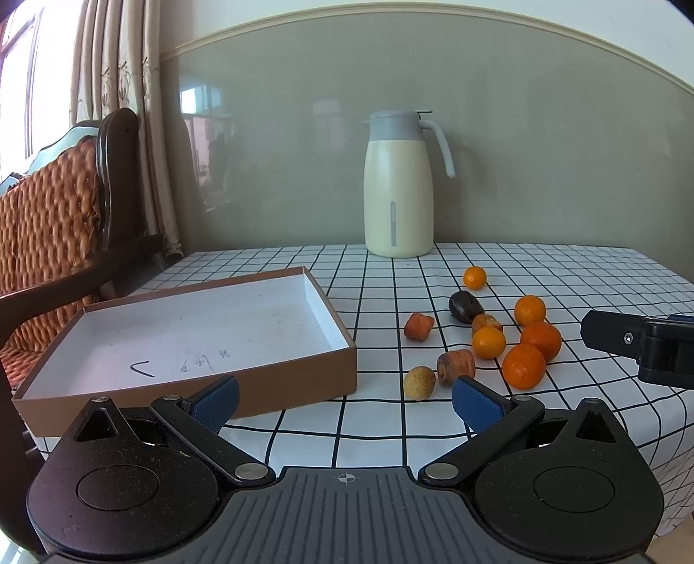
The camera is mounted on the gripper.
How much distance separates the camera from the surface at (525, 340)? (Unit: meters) It's roughly 0.274m from the lens.
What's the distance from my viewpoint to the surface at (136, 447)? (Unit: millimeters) 60mm, roughly.
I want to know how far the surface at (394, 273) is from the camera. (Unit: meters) 0.527m, roughly.
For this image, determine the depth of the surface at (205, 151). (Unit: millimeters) About 676mm.
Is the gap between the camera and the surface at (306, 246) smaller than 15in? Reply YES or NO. NO.
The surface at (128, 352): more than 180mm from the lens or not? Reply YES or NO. YES.
